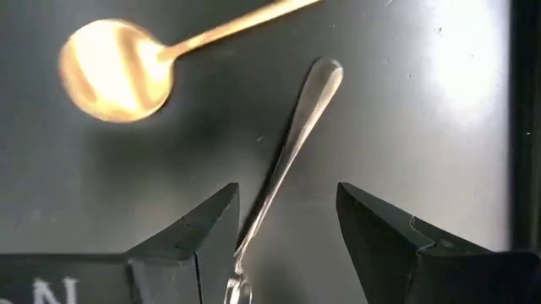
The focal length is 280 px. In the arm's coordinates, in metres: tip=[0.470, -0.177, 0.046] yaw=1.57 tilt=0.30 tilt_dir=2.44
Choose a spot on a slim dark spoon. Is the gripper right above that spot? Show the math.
Slim dark spoon: at (291, 138)
Spot straight below the gripper: (271, 172)
Gap right in the picture ≈ 0.011 m
Gap up in the picture ≈ 0.019 m
Picture right, in the arm's axes = (cos(yaw), sin(yaw)) = (cos(1.57), sin(1.57)) = (0.001, 1.000)
Picture up, in the arm's axes = (-sin(yaw), cos(yaw)) = (-1.000, 0.001)
Move = gap right · picture right + gap up · picture up = 0.011 · (0.001, 1.000) + 0.019 · (-1.000, 0.001) = (-0.019, 0.011) m
Goal = tip + move = (0.470, -0.177) + (-0.019, 0.011) = (0.451, -0.166) m
Length of the move = √((-0.019)² + 0.011²) = 0.022 m
Lined up (within 0.02 m)? 0.022 ≥ 0.02, so no
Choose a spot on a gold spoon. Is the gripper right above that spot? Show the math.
Gold spoon: at (114, 72)
Spot straight below the gripper: (271, 172)
Gap right in the picture ≈ -0.074 m
Gap up in the picture ≈ 0.051 m
Picture right, in the arm's axes = (cos(yaw), sin(yaw)) = (cos(1.57), sin(1.57)) = (0.001, 1.000)
Picture up, in the arm's axes = (-sin(yaw), cos(yaw)) = (-1.000, 0.001)
Move = gap right · picture right + gap up · picture up = -0.074 · (0.001, 1.000) + 0.051 · (-1.000, 0.001) = (-0.051, -0.074) m
Goal = tip + move = (0.470, -0.177) + (-0.051, -0.074) = (0.419, -0.251) m
Length of the move = √((-0.051)² + (-0.074)²) = 0.090 m
Lined up (within 0.02 m)? 0.090 ≥ 0.02, so no
